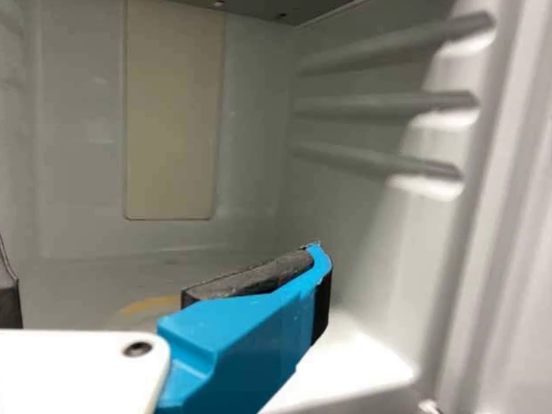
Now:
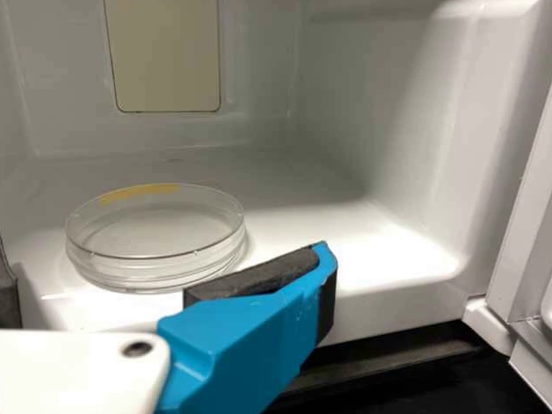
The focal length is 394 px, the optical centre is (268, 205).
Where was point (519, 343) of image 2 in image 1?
out of view
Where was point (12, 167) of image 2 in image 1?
[26, 270]
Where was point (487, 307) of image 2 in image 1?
[437, 407]
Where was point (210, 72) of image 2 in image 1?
[206, 187]
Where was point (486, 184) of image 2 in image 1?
[430, 310]
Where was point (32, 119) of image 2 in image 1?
[45, 225]
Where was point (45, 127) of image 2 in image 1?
[56, 231]
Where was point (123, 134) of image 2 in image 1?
[125, 238]
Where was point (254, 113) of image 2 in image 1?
[241, 220]
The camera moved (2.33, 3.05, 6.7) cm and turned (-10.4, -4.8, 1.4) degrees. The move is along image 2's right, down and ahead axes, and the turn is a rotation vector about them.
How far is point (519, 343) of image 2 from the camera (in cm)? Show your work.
Same point in image 1: out of view, so can't triangulate
Depth ≈ 19.8 cm
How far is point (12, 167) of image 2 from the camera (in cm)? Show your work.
Same point in image 1: (26, 270)
Lens distortion: small
With the camera's turn undone = (26, 270) rotated by (10.4, 4.8, -1.4) degrees = (73, 202)
Parallax in x = 73 − 12 = 61 px
Pixels from centre = 73 − 268 = -195 px
Depth = (focal length × move right − pixels from centre × move ahead) / parallax = (394 × 2.33 − (-195) × 6.7) / 61 = (918.02 − (-1306.5)) / 61 = 2224.52 / 61 = 36.5 cm
